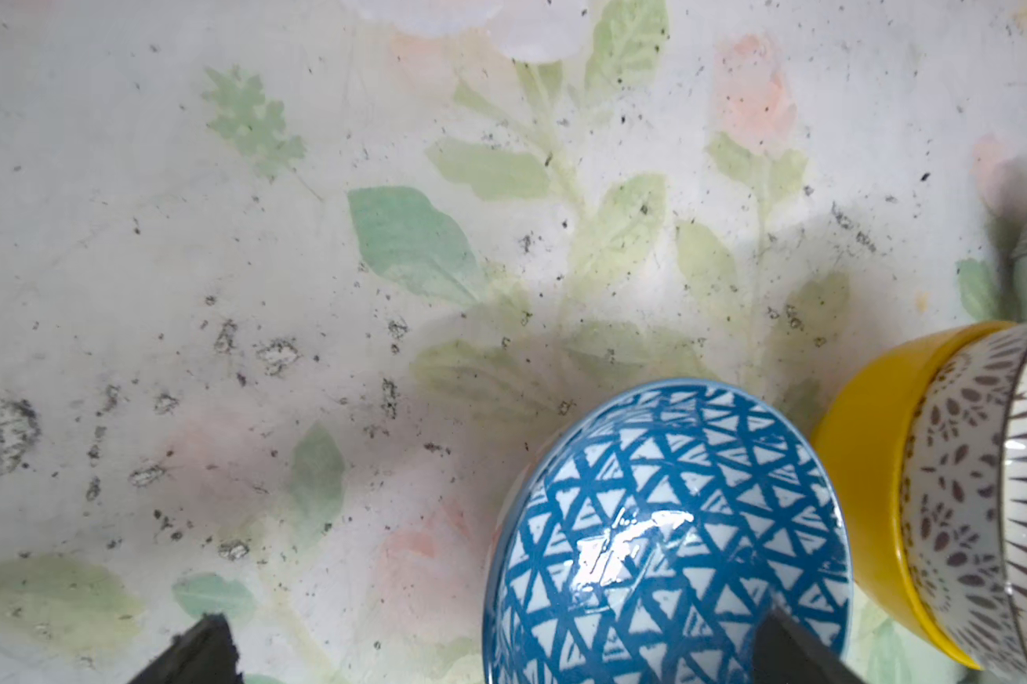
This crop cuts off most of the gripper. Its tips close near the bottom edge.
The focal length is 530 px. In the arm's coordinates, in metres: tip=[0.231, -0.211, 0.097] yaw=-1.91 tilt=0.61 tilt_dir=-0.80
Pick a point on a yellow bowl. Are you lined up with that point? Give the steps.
Yellow bowl: at (863, 464)
Going straight down, the gripper lands at: (414, 527)
Offset right in the picture ≈ 0.146 m
Offset up in the picture ≈ 0.018 m
Picture right, in the arm's axes = (cos(yaw), sin(yaw)) = (cos(-1.91), sin(-1.91)) = (-0.333, -0.943)
Picture up, in the arm's axes = (-sin(yaw), cos(yaw)) = (0.943, -0.333)
Move = offset right · picture right + offset up · picture up = 0.146 · (-0.333, -0.943) + 0.018 · (0.943, -0.333) = (-0.032, -0.144) m
New position = tip + move = (0.231, -0.211) + (-0.032, -0.144) = (0.199, -0.355) m
Length of the move = √((-0.032)² + (-0.144)²) = 0.148 m
Lined up (within 0.02 m)? 0.148 ≥ 0.02, so no
